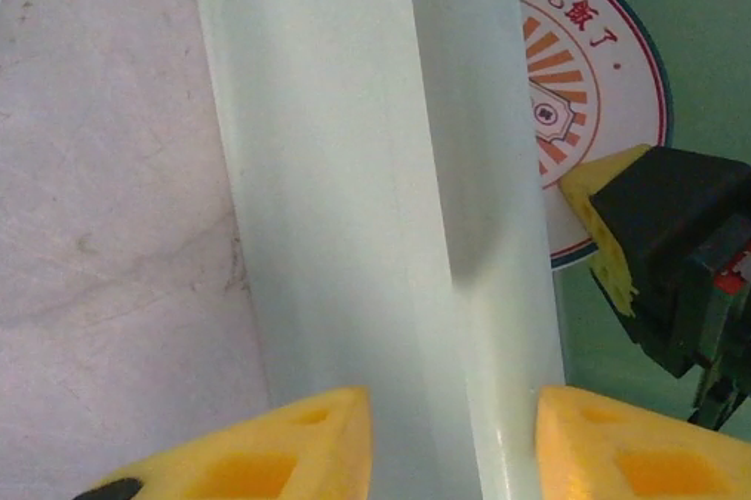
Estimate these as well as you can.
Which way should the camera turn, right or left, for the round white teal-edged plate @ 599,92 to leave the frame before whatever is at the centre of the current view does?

left

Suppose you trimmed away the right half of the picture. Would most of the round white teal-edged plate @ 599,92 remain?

no

